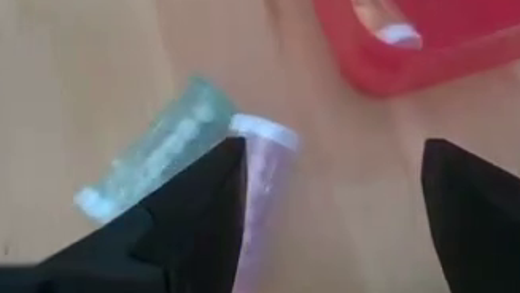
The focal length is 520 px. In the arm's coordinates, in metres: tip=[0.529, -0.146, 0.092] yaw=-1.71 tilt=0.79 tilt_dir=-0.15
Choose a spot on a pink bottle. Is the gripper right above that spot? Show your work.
Pink bottle: pixel (260, 196)
Where the gripper would land: (312, 236)
Offset right in the picture ≈ -0.020 m
Offset up in the picture ≈ 0.011 m
Picture right, in the arm's axes = (cos(yaw), sin(yaw)) = (cos(-1.71), sin(-1.71)) = (-0.139, -0.990)
Picture up, in the arm's axes = (-sin(yaw), cos(yaw)) = (0.990, -0.139)
Move = offset right × picture right + offset up × picture up = -0.020 × (-0.139, -0.990) + 0.011 × (0.990, -0.139) = (0.014, 0.018) m
Target = tip + move = (0.529, -0.146) + (0.014, 0.018) = (0.543, -0.128) m
Distance to move = √(0.014² + 0.018²) = 0.023 m
Lined up (within 0.02 m)? 0.023 ≥ 0.02, so no
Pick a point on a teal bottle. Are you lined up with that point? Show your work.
Teal bottle: pixel (155, 150)
Where the gripper would land: (312, 236)
Offset right in the picture ≈ -0.058 m
Offset up in the picture ≈ 0.027 m
Picture right, in the arm's axes = (cos(yaw), sin(yaw)) = (cos(-1.71), sin(-1.71)) = (-0.139, -0.990)
Picture up, in the arm's axes = (-sin(yaw), cos(yaw)) = (0.990, -0.139)
Move = offset right × picture right + offset up × picture up = -0.058 × (-0.139, -0.990) + 0.027 × (0.990, -0.139) = (0.035, 0.054) m
Target = tip + move = (0.529, -0.146) + (0.035, 0.054) = (0.564, -0.092) m
Distance to move = √(0.035² + 0.054²) = 0.064 m
Lined up (within 0.02 m)? 0.064 ≥ 0.02, so no
